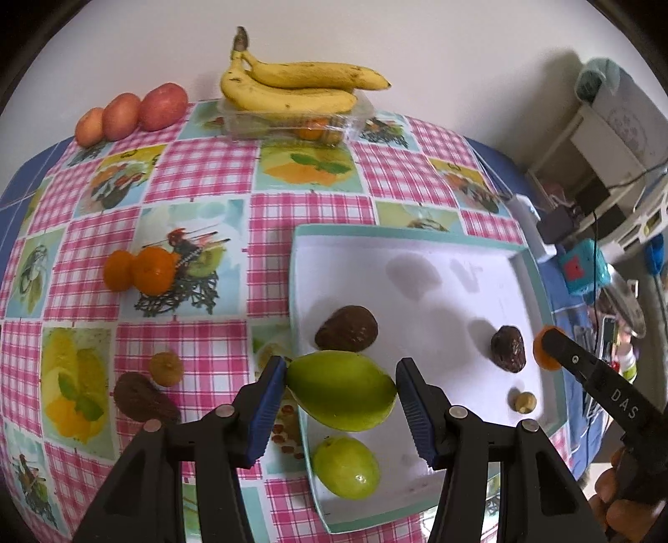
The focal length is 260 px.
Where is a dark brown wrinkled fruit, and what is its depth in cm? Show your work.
Position in the image: (351, 328)
Endpoints: (321, 326), (377, 330)
Span in the image = √((377 − 321)² + (330 − 326)²) = 56 px
Actual span ≈ 3.9 cm
Distance from the camera = focal length × actual span / span in the image = 260 × 3.9 / 56 = 18.1 cm
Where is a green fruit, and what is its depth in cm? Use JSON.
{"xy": [342, 389], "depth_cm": 9.4}
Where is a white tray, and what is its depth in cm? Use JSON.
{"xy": [439, 293], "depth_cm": 23.3}
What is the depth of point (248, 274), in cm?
20.2
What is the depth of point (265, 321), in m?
0.191
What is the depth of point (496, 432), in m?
0.060
